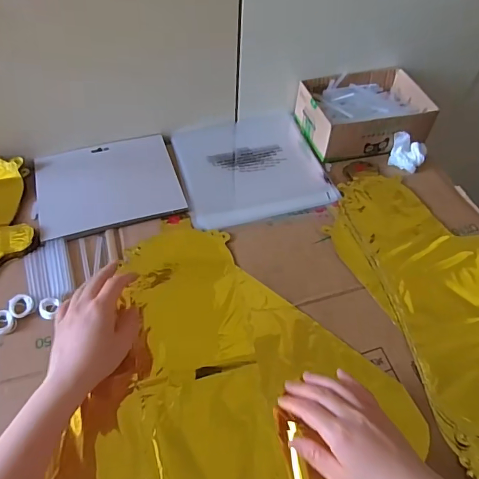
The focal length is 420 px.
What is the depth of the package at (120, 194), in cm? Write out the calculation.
Opposite edges: (34, 207), (176, 175)
Actual size: about 20.8 cm
Size in the image = sqrt((176 - 34)^2 + (207 - 175)^2) = 146 px
Distance from the camera = focal length * actual size / size in the image = 420 * 20.8 / 146 = 59.8 cm
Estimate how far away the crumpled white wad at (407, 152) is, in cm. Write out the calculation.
Opposite edges: (392, 146), (425, 159)
Actual size: about 5.4 cm
Size in the image = sqrt((425 - 392)^2 + (159 - 146)^2) = 35 px
Distance from the camera = focal length * actual size / size in the image = 420 * 5.4 / 35 = 64.8 cm
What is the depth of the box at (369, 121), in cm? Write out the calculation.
Opposite edges: (299, 127), (438, 107)
Actual size: about 22.3 cm
Size in the image = sqrt((438 - 299)^2 + (127 - 107)^2) = 140 px
Distance from the camera = focal length * actual size / size in the image = 420 * 22.3 / 140 = 66.9 cm
